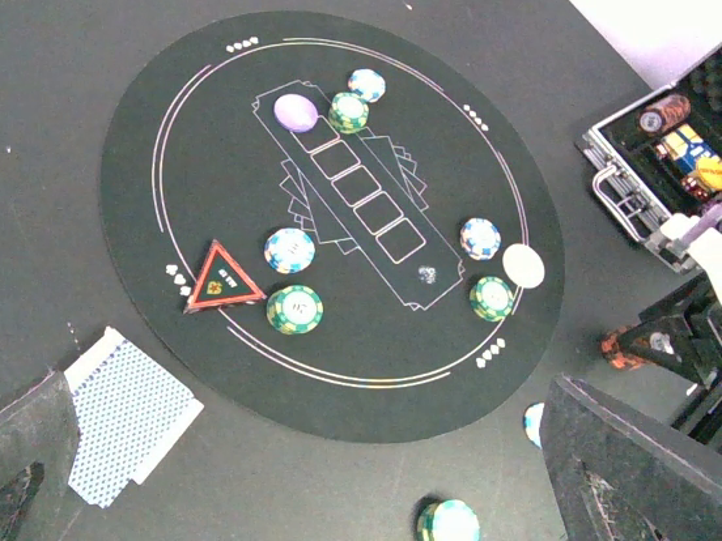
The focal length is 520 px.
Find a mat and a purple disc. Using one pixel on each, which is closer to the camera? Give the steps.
Mat: at (147, 177), depth ~ 46.0 cm
Purple disc: at (294, 113), depth ~ 53.4 cm
Compare the depths: 46.0 < 53.4
Closer to the camera: mat
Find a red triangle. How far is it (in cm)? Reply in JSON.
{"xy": [224, 278], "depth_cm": 42.7}
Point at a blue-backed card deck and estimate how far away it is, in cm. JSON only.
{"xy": [127, 417], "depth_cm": 34.3}
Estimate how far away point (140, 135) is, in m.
0.478
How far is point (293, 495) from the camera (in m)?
0.379
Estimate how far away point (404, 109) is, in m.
0.589
